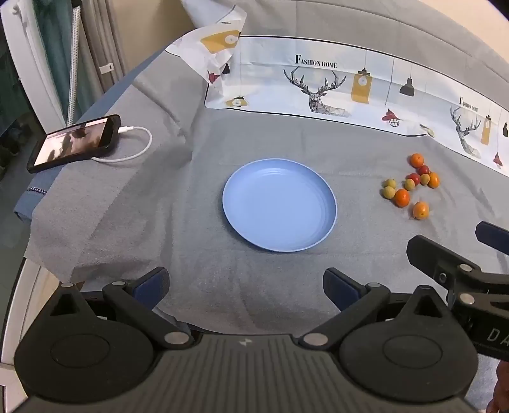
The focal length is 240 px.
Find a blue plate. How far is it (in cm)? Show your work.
Pixel: (278, 204)
Edge pixels: (222, 205), (336, 205)
Size in pixels = 336 − 222 = 114 px
Physical size ≈ 19.5 cm
Distance = focal length × physical size / size in pixels = 240 × 19.5 / 114 = 41.1 cm
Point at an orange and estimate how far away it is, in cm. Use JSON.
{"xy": [401, 198], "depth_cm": 40.9}
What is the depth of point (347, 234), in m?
0.385
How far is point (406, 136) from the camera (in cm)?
55.8
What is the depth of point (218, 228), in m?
0.385
